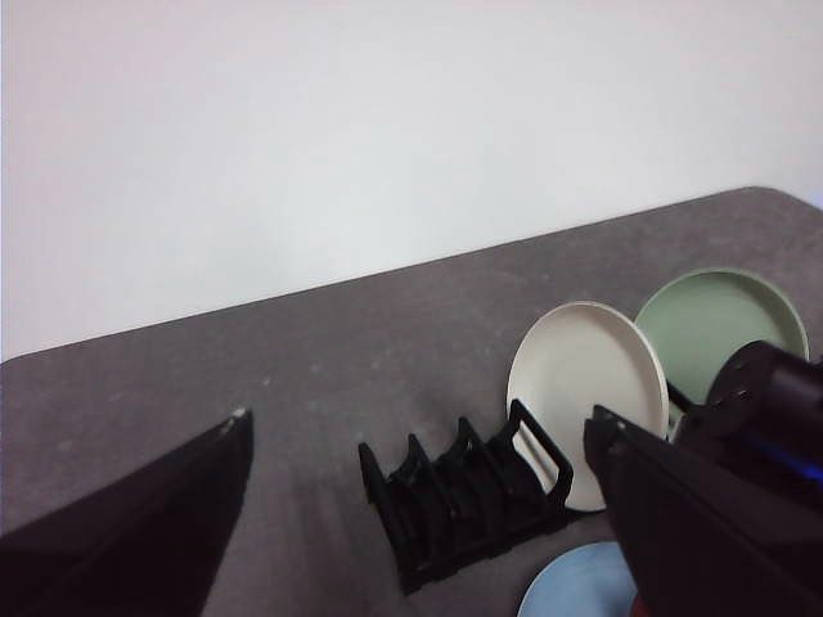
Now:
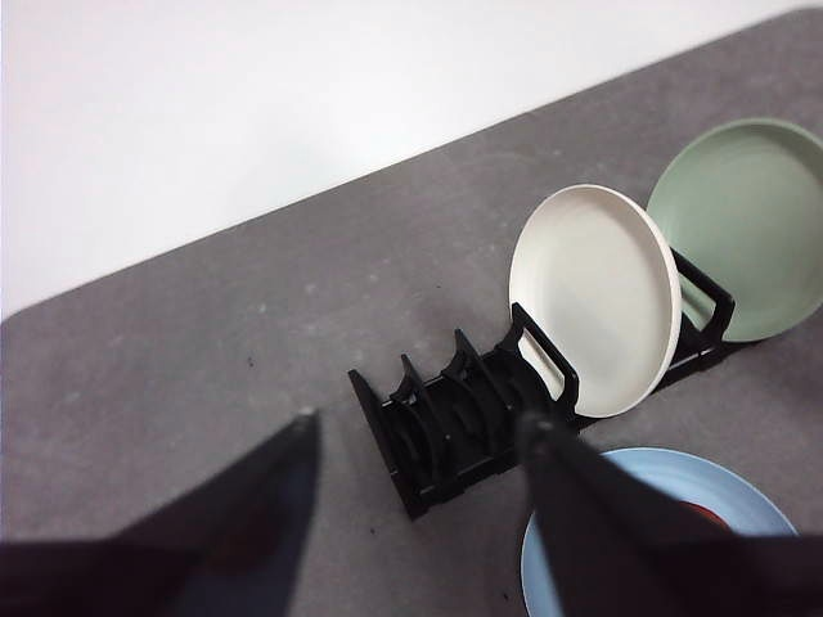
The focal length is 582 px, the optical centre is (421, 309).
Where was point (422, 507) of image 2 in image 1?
[416, 583]
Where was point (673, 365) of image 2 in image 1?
hidden
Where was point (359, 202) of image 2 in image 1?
[365, 297]
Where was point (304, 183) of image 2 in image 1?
[315, 273]
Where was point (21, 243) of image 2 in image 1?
[38, 292]
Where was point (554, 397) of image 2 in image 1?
[546, 491]
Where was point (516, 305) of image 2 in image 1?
[515, 401]
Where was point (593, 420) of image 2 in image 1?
[581, 515]
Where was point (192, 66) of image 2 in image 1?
[241, 159]
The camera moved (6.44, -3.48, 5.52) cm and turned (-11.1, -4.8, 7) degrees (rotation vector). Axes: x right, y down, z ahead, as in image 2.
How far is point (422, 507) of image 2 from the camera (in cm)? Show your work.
Match in image 1: (416, 583)
Lens distortion: small
With the camera's turn undone = (416, 583) rotated by (11.1, 4.8, -7) degrees = (488, 452)
Disparity in x = 488 - 422 = 66 px
Pixels from centre = 488 - 421 = 67 px
Depth = (focal length * move right - pixels from centre * move ahead) / disparity = (582 * 6.44 - 67 * 5.52) / 66 = (3748.08 - 369.84) / 66 = 3378.24 / 66 = 51.2 cm
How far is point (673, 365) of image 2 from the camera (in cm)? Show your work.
Match in image 1: hidden, so can't triangulate
Depth: about 54.0 cm
